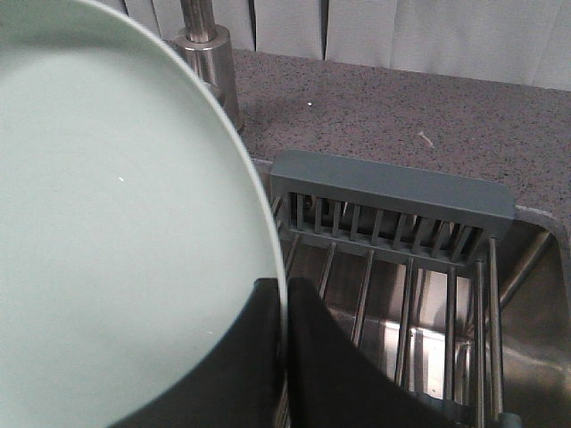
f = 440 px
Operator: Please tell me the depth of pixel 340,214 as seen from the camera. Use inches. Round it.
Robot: 15 in
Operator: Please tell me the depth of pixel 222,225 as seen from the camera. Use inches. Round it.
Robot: 5 in
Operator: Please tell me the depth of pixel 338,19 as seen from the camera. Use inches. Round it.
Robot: 18 in
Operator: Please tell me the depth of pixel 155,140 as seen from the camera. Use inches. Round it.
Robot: 6 in
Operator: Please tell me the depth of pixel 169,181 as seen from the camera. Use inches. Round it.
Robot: 6 in
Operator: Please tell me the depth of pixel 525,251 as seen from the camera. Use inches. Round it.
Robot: 14 in
